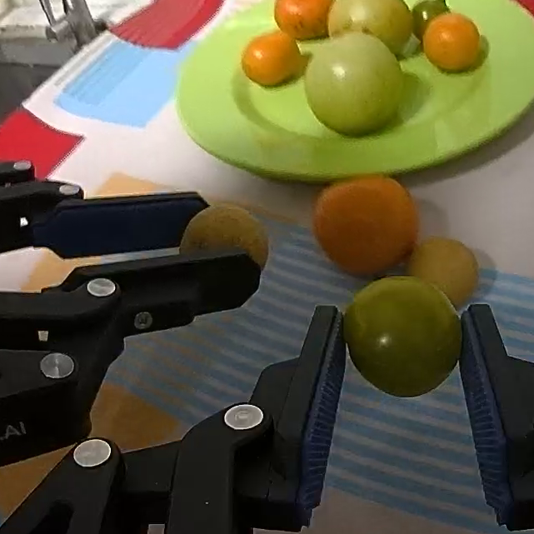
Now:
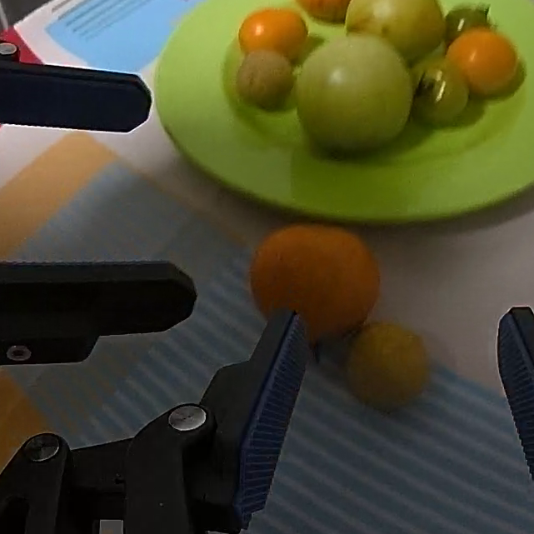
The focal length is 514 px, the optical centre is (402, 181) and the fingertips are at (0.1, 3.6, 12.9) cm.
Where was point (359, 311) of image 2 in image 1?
[408, 235]
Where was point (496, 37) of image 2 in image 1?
[458, 17]
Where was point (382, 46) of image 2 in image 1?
[369, 39]
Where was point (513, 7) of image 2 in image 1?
out of view
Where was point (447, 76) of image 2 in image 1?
[426, 53]
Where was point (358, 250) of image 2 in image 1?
[395, 190]
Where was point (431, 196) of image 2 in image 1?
[437, 145]
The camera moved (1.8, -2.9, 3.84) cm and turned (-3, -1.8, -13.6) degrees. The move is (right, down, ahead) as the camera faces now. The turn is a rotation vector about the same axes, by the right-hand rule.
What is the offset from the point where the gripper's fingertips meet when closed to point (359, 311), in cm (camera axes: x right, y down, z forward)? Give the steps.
Same point in image 1: (408, 235)
Lens distortion: small
Corrected for the turn = (408, 235) rotated by (3, 1.8, 13.6) degrees = (414, 210)
Shift in y = 210 - 311 = -101 px
Pixels from centre = 210 - 181 = 29 px
Depth = (focal length * move down - pixels from centre * move ahead) / shift = (514 * (-2.9) - 29 * 3.84) / (-101) = (-1490.6 - 111.36) / (-101) = -1601.96 / (-101) = 15.9 cm
Right of the camera = (x - centre x) * depth / focal length = (359 - 402) * 15.9 / 514 = -1.3 cm
Down from the camera = (y - centre y) * depth / focal length = (311 - 181) * 15.9 / 514 = 4.0 cm
Offset = (right, down, depth) - fingertips = (-1.3, 4.0, 15.9) - (0.1, 3.6, 12.9) = (-1.4, 0.4, 3.0) cm
Would closing now pinch that exact spot? no
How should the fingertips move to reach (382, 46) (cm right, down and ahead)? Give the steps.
Same point in image 1: (369, 39)
Lens distortion: small
Corrected for the turn = (369, 39) rotated by (3, 1.8, 13.6) degrees = (423, 8)
Shift in x = 423 - 382 = 41 px
Pixels from centre = 423 - 402 = 21 px
Depth = (focal length * move right - pixels from centre * move ahead) / shift = (514 * 1.8 - 21 * 3.84) / 41 = (925.2 - 80.64) / 41 = 844.56 / 41 = 20.6 cm
Right of the camera = (x - centre x) * depth / focal length = (382 - 402) * 20.6 / 514 = -0.8 cm
Down from the camera = (y - centre y) * depth / focal length = (46 - 181) * 20.6 / 514 = -5.4 cm
Offset = (right, down, depth) - fingertips = (-0.8, -5.4, 20.6) - (0.1, 3.6, 12.9) = (-0.9, -9.0, 7.7) cm
Would closing now pinch that exact spot? no
